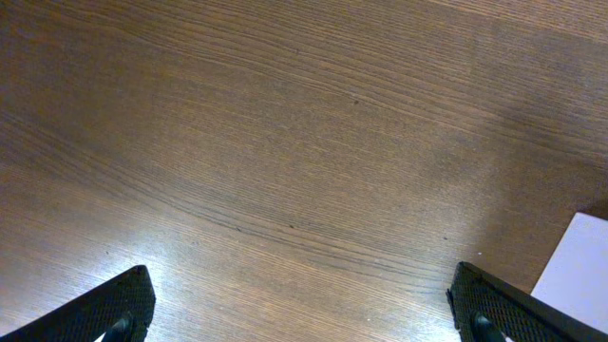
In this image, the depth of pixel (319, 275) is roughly 325 millimetres.
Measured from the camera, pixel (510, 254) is 300 millimetres away.
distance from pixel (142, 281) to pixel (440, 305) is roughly 309 millimetres
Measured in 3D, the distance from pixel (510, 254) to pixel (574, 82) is 169 millimetres.
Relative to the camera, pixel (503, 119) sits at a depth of 288 millimetres.
